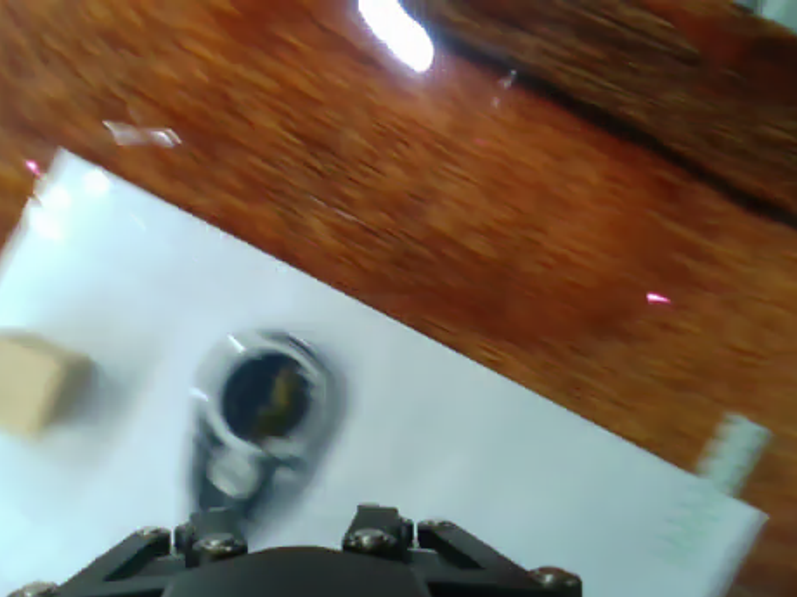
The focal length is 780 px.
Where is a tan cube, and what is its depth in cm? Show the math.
Pixel: (28, 374)
Edge pixels: (4, 429), (42, 340)
Apparent size = √((42 - 4)² + (429 - 340)²) = 97 px
Real size ≈ 3.6 cm
Distance = focal length · real size / apparent size = 780 · 3.6 / 97 = 28.9 cm
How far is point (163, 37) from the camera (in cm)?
30.9
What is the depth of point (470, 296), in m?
0.30
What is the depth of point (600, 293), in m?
0.30
